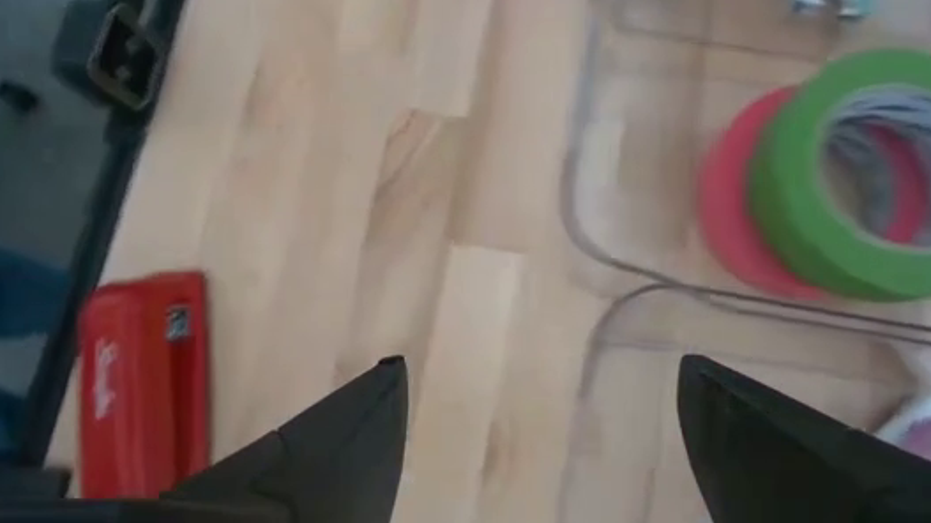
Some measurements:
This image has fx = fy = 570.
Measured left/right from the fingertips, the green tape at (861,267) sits 0.152m right.
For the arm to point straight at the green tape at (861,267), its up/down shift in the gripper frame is 0.026m down.
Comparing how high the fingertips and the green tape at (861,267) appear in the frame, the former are lower.
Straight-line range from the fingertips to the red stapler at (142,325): 0.244m.
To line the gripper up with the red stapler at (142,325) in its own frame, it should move 0.180m left and 0.060m down.
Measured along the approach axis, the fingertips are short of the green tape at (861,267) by 0.143m.
